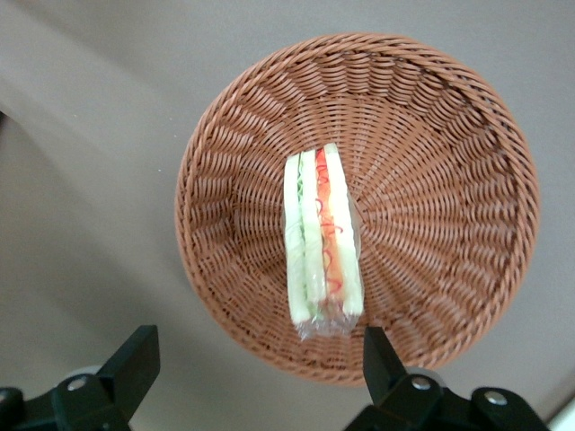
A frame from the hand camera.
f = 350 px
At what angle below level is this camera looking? approximately 79°
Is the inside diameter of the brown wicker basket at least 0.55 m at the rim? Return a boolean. false
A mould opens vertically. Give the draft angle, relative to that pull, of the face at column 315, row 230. approximately 49°
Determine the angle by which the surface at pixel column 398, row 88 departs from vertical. approximately 25°
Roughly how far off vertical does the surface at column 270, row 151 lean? approximately 87°
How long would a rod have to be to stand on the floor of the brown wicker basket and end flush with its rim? approximately 0.04 m
